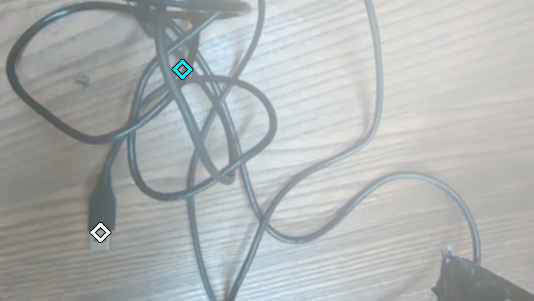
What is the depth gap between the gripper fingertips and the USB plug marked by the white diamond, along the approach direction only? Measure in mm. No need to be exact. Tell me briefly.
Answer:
Close to 172 mm.
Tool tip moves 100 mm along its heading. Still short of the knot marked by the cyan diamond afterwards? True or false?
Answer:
true
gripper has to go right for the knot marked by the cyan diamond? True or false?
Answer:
false
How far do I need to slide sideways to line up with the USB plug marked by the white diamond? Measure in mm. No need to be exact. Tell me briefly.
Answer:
Around 78 mm left.
